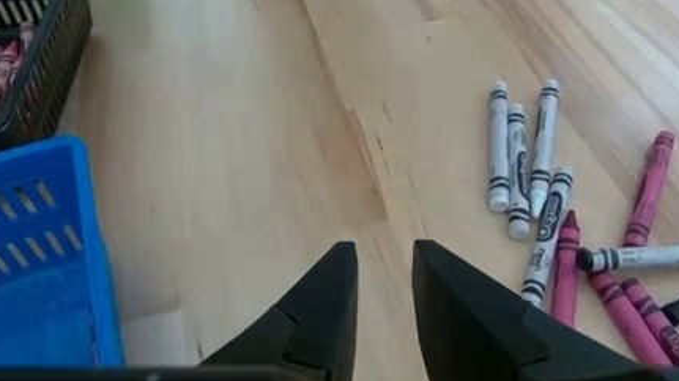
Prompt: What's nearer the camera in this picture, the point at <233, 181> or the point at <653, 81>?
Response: The point at <233, 181>.

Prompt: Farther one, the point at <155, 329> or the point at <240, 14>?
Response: The point at <240, 14>.

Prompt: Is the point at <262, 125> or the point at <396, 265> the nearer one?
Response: The point at <396, 265>.

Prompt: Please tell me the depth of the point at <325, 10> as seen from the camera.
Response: Around 32.7 centimetres.

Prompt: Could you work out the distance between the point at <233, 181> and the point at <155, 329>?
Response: Around 7.5 centimetres.

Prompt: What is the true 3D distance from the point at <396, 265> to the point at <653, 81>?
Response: Around 19.4 centimetres.

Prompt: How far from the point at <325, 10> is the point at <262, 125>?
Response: Around 10.9 centimetres.

